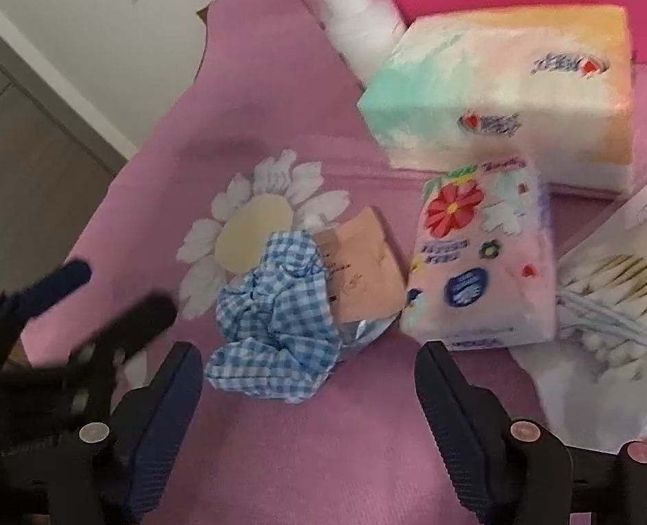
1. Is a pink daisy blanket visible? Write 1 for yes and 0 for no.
1
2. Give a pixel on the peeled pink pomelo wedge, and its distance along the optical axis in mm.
peeled pink pomelo wedge not found
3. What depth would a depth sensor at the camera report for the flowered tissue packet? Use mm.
139 millimetres
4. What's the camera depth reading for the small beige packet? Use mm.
190 millimetres
